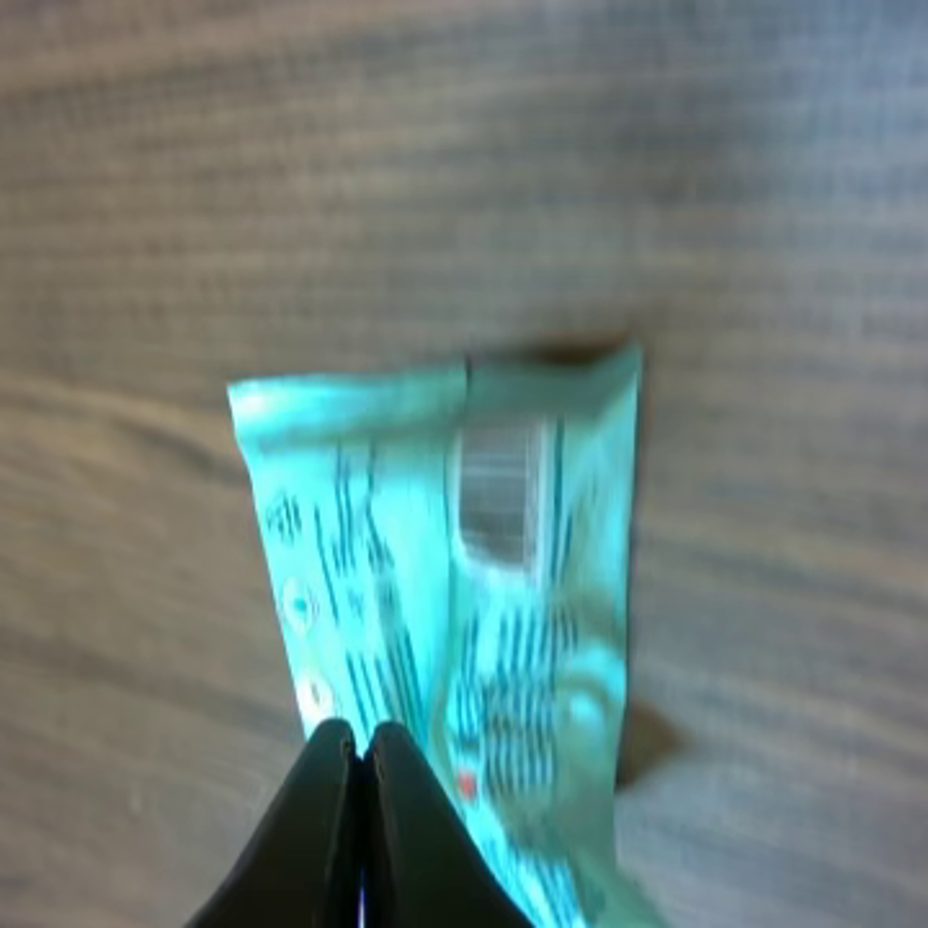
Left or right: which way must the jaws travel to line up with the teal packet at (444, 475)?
right
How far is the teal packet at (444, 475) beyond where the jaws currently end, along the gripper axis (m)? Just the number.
0.078
